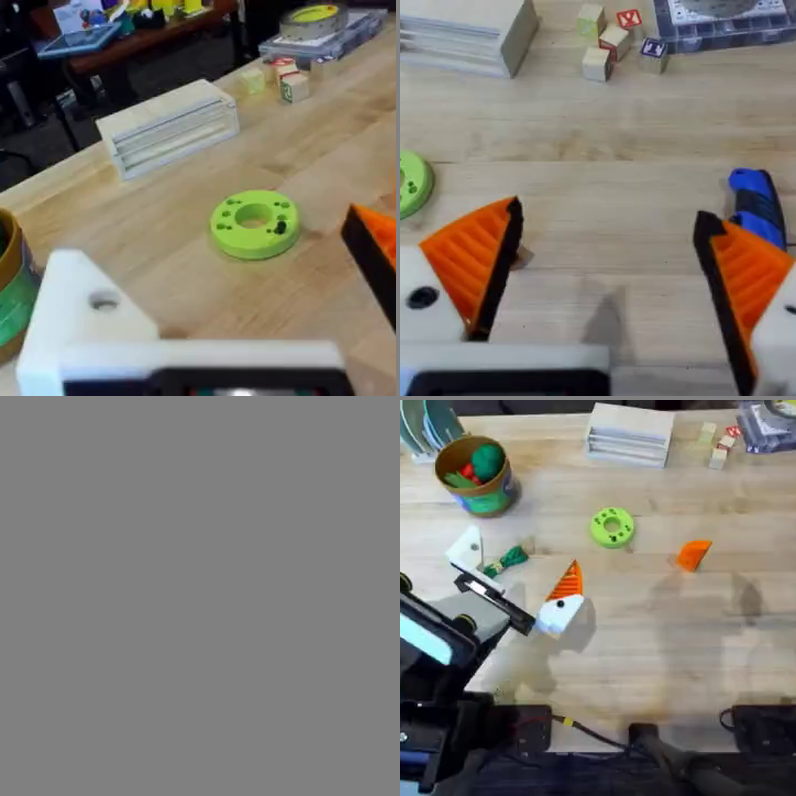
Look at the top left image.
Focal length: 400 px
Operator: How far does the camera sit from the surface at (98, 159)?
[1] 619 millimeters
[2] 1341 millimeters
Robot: [1]
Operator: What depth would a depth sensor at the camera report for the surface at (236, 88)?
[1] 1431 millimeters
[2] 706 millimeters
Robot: [2]
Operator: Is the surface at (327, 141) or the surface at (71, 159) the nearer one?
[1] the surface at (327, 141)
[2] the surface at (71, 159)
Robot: [1]
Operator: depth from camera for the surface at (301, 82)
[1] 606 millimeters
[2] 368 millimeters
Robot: [1]
